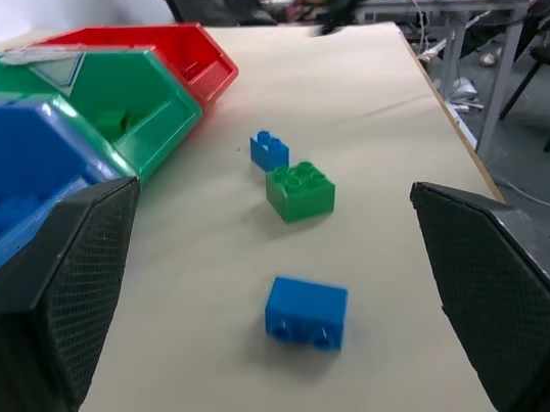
For a two-finger grasp, how wide is the green block seen at (300, 191)? Roughly is fine. Answer: ~4 cm
Would you mind estimating how wide the blue block seen at (304, 312) is? Roughly is fine. Answer: ~3 cm
Which lies at the greater depth: the green block seen at (300, 191) or the blue block seen at (304, 312)? Answer: the green block
